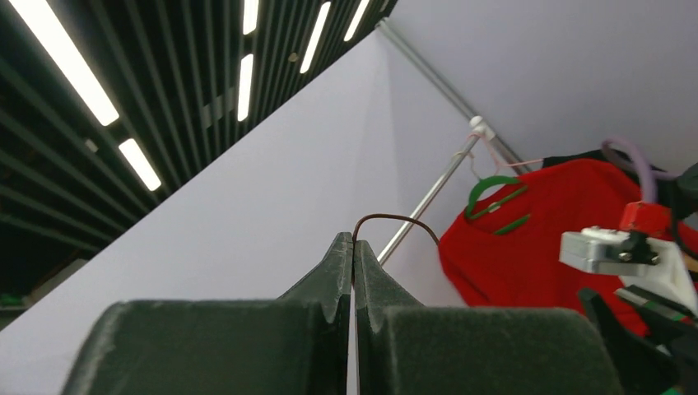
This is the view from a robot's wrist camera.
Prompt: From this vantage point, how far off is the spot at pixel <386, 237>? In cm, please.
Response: About 90 cm

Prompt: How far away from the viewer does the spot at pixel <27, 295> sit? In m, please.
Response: About 3.04 m

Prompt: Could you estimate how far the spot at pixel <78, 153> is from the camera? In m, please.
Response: About 2.45 m

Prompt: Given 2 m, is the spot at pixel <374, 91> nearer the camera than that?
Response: Yep

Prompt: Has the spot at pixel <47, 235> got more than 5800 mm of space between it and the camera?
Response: Nope

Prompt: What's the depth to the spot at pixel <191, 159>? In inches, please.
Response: About 142 in

